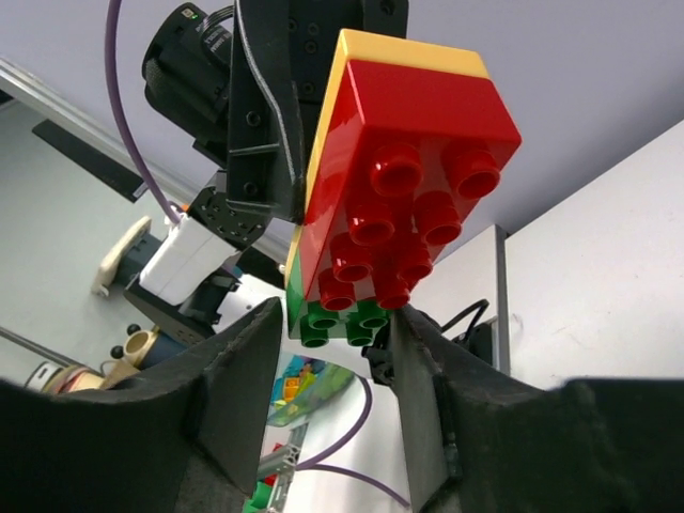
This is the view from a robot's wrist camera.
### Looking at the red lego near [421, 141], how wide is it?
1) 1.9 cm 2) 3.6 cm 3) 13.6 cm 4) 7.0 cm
2)

